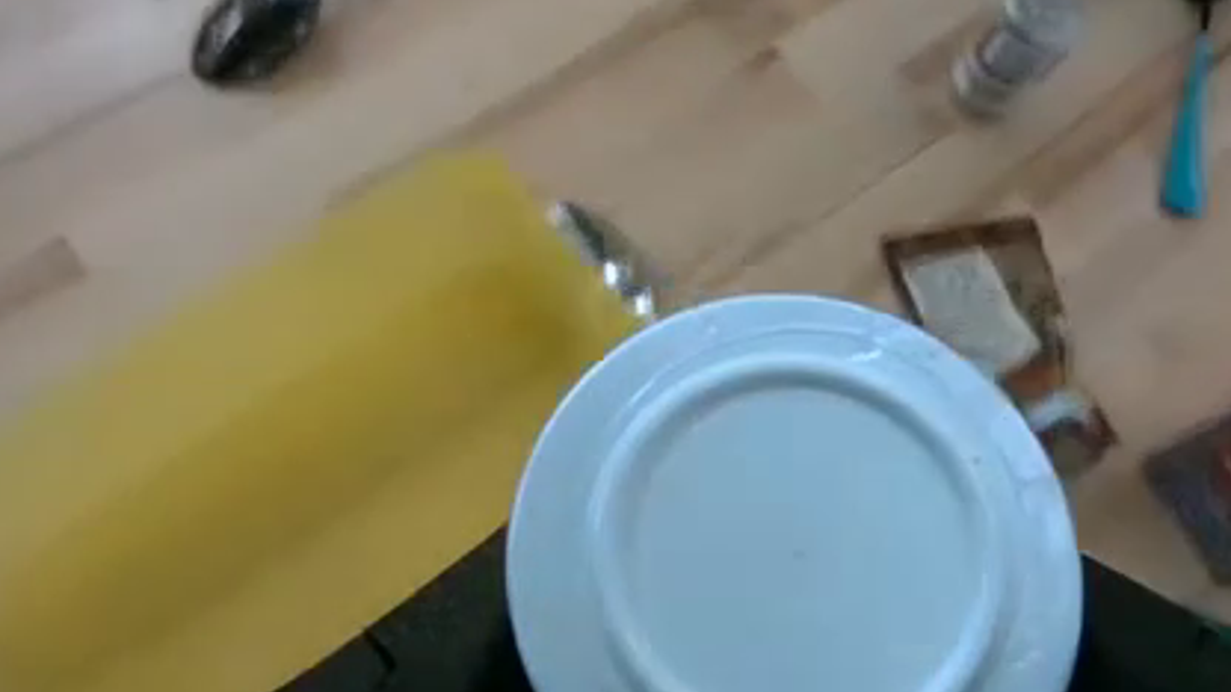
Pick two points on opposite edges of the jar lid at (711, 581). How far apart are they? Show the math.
Actual size ≈ 4.4 cm
Endpoints: (510, 581), (1078, 581)
Size in the image = 1078 - 510 = 568 px
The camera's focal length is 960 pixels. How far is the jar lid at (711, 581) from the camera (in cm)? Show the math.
Depth = focal length × actual size / size in the image = 960 × 4.4 / 568 = 7.4 cm
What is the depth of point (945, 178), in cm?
45.5
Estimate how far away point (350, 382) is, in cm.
38.4
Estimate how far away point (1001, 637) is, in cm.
7.2
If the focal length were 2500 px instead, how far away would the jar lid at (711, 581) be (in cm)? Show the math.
Depth = focal length × actual size / size in the image = 2500 × 4.4 / 568 = 19.4 cm
